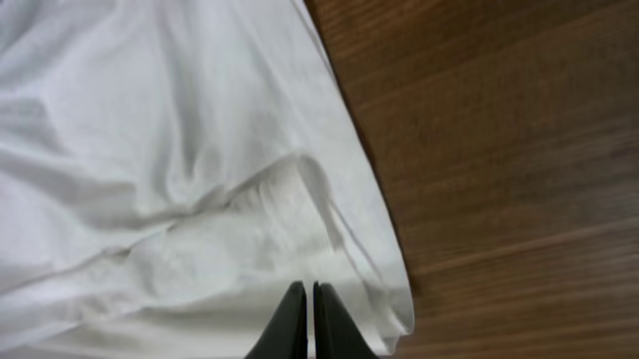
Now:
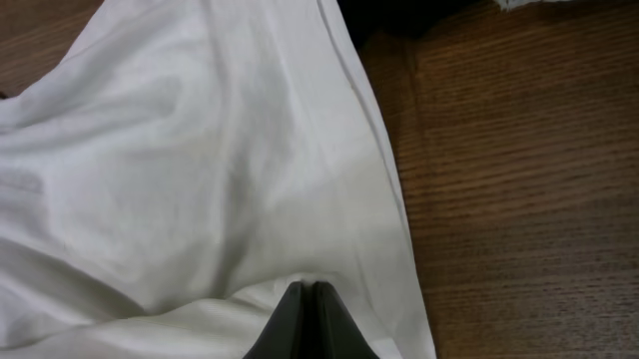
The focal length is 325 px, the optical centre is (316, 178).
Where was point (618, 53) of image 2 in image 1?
out of view
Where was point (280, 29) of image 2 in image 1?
out of view
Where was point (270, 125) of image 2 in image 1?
out of view
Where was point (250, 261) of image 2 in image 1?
[212, 119]
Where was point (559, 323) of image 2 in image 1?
[489, 104]
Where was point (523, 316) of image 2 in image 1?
[455, 106]
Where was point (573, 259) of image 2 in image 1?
[492, 35]
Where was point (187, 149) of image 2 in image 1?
[138, 35]
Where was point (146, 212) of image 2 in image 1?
[124, 103]
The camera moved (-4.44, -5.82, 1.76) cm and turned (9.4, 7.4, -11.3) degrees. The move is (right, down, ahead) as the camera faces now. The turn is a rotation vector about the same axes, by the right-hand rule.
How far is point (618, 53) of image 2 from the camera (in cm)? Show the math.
Match in image 1: out of view, so can't triangulate
Depth ~ 12.9 cm
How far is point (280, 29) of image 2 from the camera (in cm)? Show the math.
Match in image 1: out of view, so can't triangulate
Depth ~ 13.1 cm
